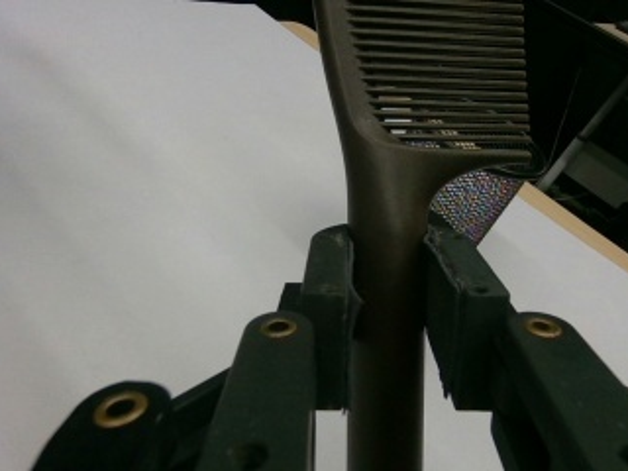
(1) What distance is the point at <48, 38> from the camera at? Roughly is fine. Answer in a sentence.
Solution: The camera is separated from the point at <48, 38> by 365 mm.
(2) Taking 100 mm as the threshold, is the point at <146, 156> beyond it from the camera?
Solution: yes
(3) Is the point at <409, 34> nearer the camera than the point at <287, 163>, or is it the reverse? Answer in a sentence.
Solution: Looking at the point at <409, 34> and the point at <287, 163>, what sits nearer the lens is the point at <409, 34>.
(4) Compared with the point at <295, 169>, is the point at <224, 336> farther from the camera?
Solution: no
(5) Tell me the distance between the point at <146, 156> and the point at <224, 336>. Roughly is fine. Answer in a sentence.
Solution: The direct distance between the point at <146, 156> and the point at <224, 336> works out to 149 mm.
